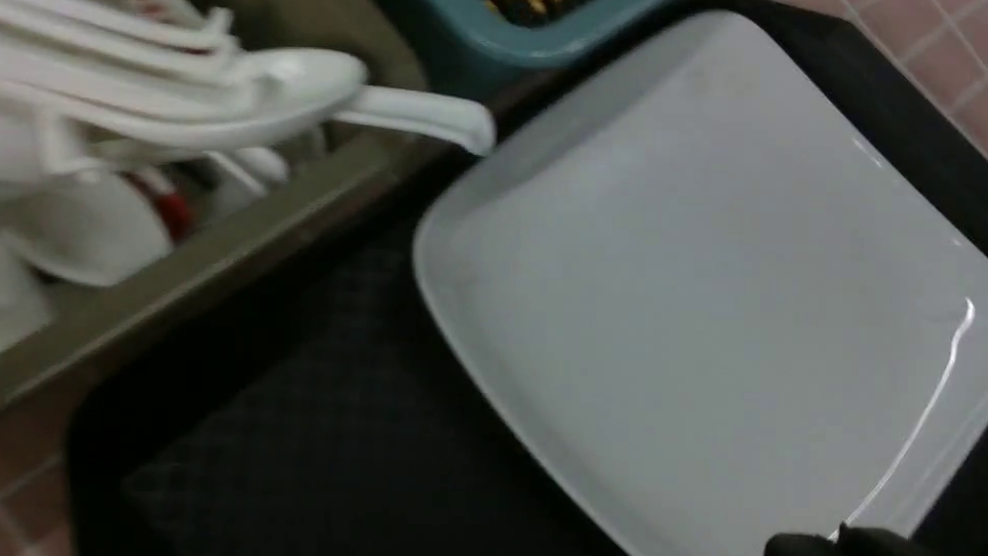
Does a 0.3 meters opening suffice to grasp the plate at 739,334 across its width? Yep.
